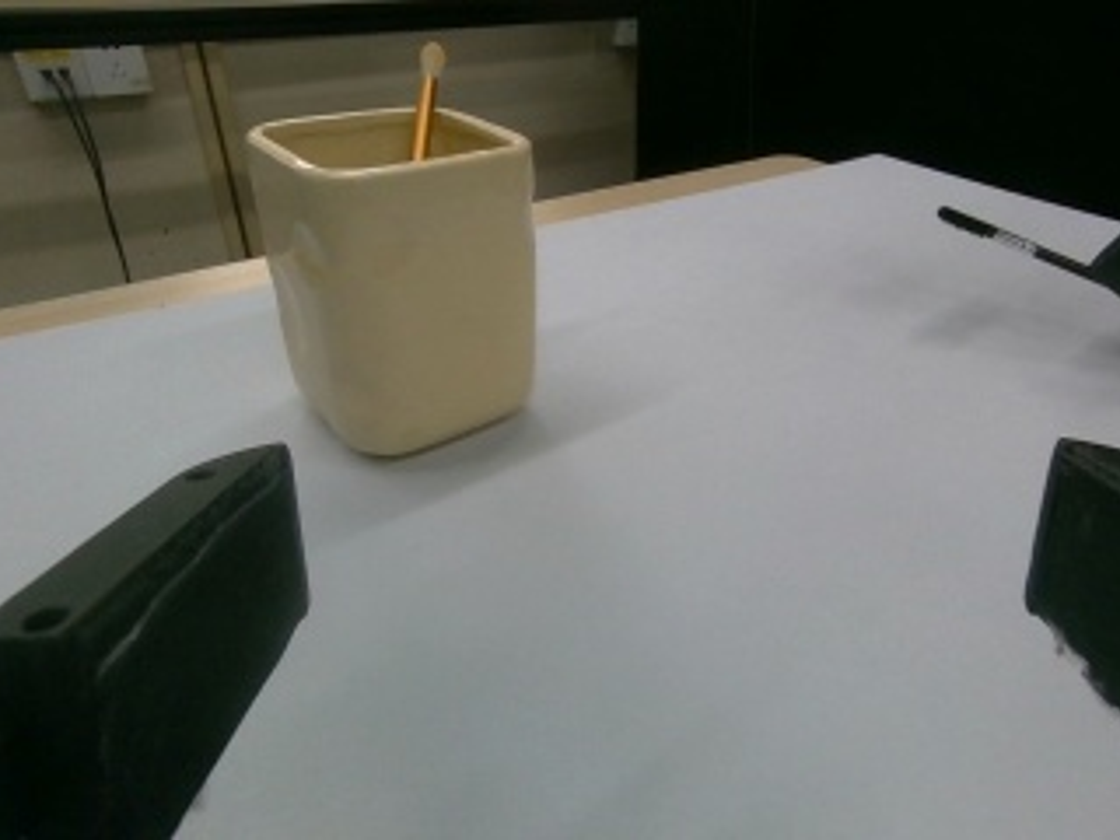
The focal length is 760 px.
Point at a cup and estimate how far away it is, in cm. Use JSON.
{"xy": [400, 236], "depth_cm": 24.1}
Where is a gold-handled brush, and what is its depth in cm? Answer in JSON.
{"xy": [432, 61], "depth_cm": 29.9}
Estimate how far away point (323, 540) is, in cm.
25.5
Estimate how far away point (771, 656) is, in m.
0.219
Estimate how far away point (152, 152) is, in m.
1.283
